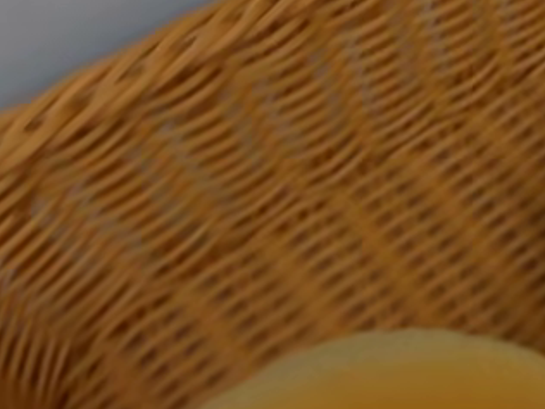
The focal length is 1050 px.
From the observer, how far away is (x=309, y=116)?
30.7 cm

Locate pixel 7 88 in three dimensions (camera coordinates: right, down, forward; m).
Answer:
(-0.076, -0.033, 0.312)

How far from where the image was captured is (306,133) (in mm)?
311

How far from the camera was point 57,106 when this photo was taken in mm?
266

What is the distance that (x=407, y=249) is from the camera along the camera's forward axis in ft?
1.020

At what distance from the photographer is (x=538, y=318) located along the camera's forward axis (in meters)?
0.298

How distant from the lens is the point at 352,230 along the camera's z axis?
31.4cm

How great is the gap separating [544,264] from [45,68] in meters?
0.157

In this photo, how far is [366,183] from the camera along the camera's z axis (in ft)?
1.051

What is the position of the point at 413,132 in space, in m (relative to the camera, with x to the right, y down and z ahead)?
(0.044, -0.023, 0.325)

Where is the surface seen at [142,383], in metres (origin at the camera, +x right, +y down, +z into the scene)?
(-0.037, 0.051, 0.300)

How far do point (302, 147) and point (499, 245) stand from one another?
6.6 centimetres

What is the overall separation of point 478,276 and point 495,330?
0.056ft

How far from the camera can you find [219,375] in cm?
29.9

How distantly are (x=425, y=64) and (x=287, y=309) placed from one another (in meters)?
0.086

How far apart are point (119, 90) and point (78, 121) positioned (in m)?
0.013

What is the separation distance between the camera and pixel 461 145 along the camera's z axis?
324mm

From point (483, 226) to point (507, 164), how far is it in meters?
0.023
